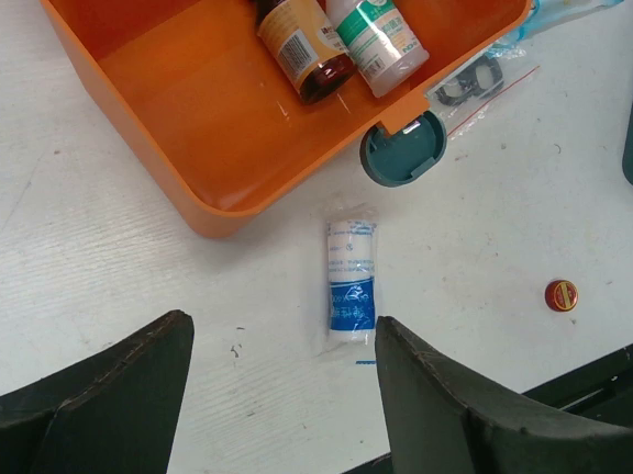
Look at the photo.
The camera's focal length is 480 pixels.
### If a cursor that belongs on the red cap @ (559, 295) sat on the wrapped bandage roll instead, which way would it be off, left or right?
A. left B. right
A

### Which edge of the image, right or left, should be trimmed inward to remove the red cap @ (559, 295) while keeping the wrapped bandage roll?
A. right B. left
A

